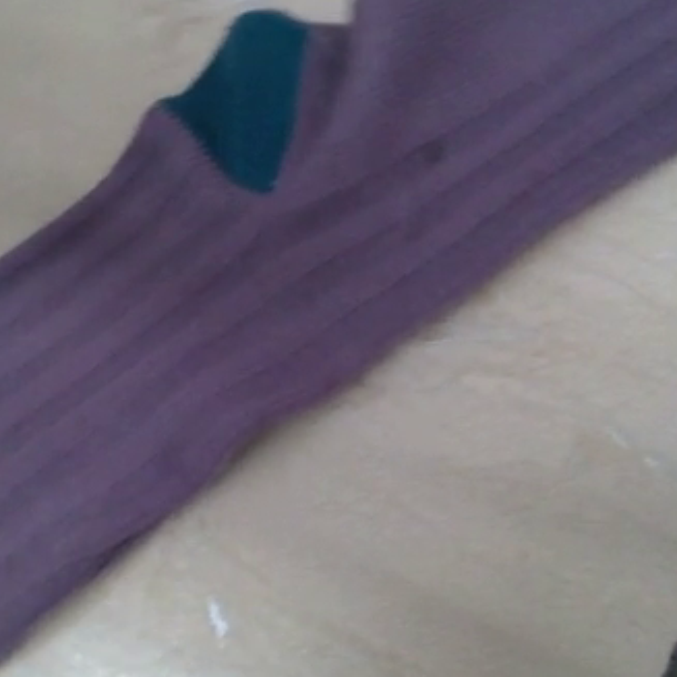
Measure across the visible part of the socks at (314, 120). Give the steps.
Actual span ~ 9.1 cm
Edge pixels: (238, 17), (452, 308)
Span in pixels = sqrt((452 - 238)**2 + (308 - 17)**2) = 361 px
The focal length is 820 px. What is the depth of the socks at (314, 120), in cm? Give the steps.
Distance = focal length * actual span / span in pixels = 820 * 9.1 / 361 = 20.7 cm
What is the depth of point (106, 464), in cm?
19.3
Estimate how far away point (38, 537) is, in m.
0.193
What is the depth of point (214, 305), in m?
0.196
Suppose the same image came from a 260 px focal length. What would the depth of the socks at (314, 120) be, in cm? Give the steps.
Distance = focal length * actual span / span in pixels = 260 * 9.1 / 361 = 6.6 cm
